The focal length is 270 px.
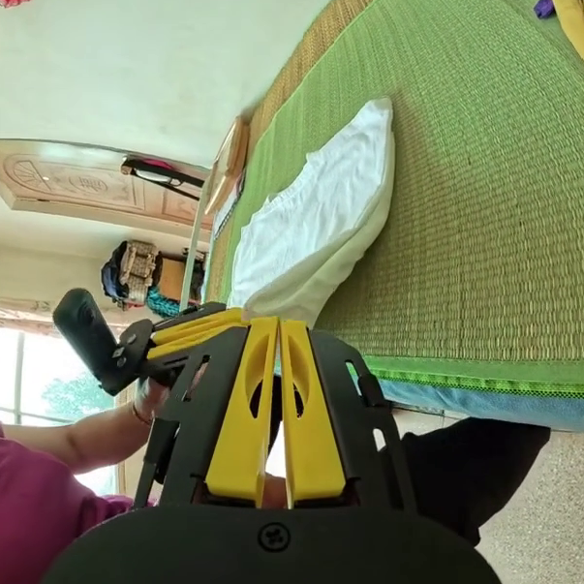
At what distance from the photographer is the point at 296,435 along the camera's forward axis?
0.223 feet

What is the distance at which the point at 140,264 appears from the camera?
2206 millimetres

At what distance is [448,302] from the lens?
206 millimetres

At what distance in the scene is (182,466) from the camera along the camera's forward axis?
5.5 cm

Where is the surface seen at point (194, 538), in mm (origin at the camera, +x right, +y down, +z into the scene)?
(-19, 47, 36)

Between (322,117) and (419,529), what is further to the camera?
(322,117)

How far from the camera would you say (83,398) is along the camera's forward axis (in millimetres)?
2471

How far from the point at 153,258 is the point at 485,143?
2.54 metres

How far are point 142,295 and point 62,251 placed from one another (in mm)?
1317

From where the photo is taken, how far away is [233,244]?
0.89m

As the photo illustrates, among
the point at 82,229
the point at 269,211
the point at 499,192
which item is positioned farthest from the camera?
the point at 82,229

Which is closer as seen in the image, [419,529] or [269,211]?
[419,529]

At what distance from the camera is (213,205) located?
1.13 m

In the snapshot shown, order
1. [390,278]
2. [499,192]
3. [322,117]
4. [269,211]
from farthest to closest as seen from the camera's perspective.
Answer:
1. [269,211]
2. [322,117]
3. [390,278]
4. [499,192]

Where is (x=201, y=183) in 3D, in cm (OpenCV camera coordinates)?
(-49.1, -61.5, 141.9)

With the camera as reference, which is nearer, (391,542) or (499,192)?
(391,542)

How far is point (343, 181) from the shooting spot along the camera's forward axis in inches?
14.83

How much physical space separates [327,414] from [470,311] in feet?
0.56

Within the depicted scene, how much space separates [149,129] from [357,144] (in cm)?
120.6

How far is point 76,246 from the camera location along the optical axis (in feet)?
7.61

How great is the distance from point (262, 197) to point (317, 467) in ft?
2.44

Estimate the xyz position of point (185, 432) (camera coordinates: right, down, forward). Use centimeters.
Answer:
(-2.9, 3.8, 6.4)

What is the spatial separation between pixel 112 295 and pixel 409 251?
103.13 inches
